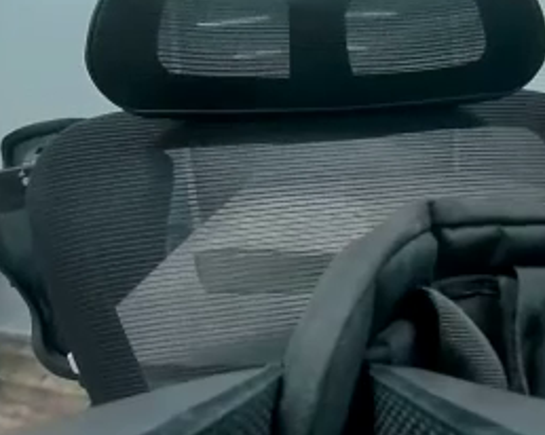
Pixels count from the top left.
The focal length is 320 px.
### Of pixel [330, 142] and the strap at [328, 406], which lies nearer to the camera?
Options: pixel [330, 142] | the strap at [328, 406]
the strap at [328, 406]

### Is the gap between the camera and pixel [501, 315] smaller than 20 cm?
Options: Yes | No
Yes

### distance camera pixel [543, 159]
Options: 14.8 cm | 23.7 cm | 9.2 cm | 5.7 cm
23.7 cm

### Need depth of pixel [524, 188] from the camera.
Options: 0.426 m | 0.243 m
0.243 m

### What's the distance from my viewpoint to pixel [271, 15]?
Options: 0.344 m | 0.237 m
0.237 m

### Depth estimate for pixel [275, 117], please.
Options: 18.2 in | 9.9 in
9.9 in

